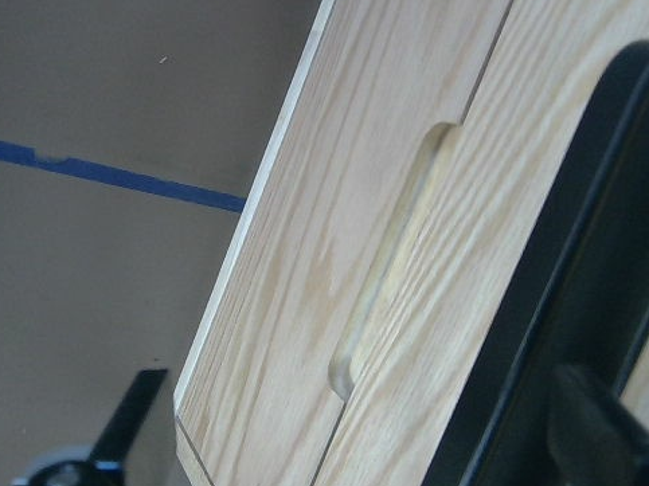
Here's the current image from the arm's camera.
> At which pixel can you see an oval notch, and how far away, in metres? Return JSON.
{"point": [393, 263], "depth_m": 0.26}
